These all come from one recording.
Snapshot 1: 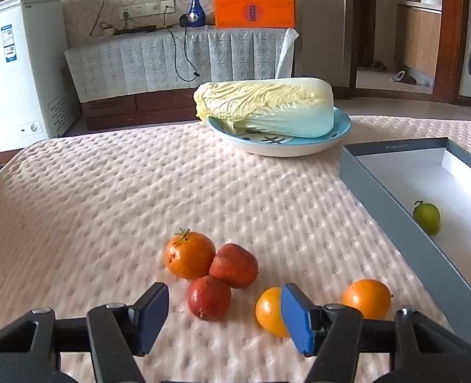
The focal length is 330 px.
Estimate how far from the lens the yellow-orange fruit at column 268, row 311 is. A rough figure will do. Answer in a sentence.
That's 20 centimeters.
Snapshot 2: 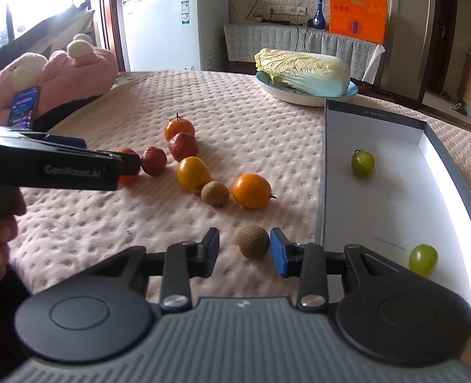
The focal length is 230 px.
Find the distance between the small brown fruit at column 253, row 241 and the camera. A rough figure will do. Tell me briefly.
17 centimeters, roughly.
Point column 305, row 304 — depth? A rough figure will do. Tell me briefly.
Depth: 6 centimeters.
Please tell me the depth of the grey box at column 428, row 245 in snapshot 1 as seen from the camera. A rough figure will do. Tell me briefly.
Roughly 23 centimeters from the viewpoint.
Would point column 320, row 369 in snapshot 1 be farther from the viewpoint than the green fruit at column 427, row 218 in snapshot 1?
no
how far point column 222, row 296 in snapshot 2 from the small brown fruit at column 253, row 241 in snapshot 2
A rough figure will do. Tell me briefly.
Approximately 5 centimeters.
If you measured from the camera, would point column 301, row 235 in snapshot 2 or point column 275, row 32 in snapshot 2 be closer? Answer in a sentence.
That would be point column 301, row 235 in snapshot 2.
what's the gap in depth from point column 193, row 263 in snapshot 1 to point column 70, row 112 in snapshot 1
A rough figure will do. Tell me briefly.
Looks like 161 centimeters.
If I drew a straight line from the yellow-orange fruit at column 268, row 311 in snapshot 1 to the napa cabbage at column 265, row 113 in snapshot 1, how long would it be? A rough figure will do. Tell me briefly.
Estimated: 30 centimeters.
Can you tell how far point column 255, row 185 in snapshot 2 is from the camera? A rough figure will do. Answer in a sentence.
It's about 20 centimeters away.
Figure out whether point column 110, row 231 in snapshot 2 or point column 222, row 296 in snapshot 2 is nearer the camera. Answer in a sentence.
Point column 222, row 296 in snapshot 2 sits closer.
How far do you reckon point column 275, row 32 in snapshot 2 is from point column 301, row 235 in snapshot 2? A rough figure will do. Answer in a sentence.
I get 174 centimeters.
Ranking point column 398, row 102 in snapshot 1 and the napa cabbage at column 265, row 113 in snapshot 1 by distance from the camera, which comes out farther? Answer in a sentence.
The farther one is point column 398, row 102 in snapshot 1.
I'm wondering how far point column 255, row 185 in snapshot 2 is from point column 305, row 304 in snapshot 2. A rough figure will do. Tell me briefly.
Estimated: 15 centimeters.
